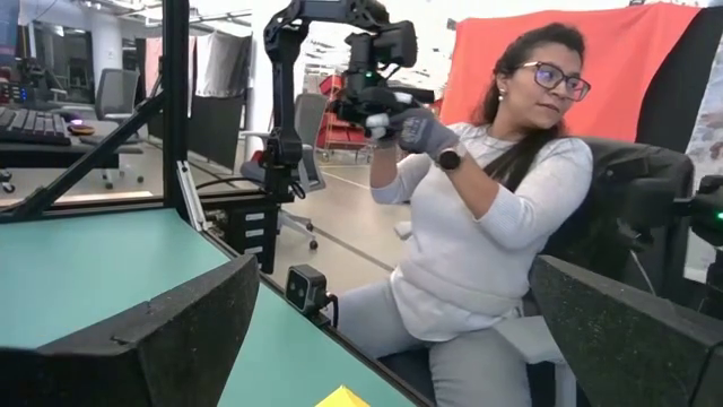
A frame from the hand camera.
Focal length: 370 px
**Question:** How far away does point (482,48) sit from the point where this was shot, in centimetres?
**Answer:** That's 202.8 centimetres.

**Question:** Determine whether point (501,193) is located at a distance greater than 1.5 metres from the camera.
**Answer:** No.

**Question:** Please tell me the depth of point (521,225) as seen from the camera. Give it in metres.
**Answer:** I'd estimate 0.603 metres.

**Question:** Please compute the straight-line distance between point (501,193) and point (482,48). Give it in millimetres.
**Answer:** Roughly 1723 millimetres.

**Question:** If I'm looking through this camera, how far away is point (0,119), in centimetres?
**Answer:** I'd say 95.1 centimetres.

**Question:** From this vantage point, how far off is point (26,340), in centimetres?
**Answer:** About 33.7 centimetres from the camera.

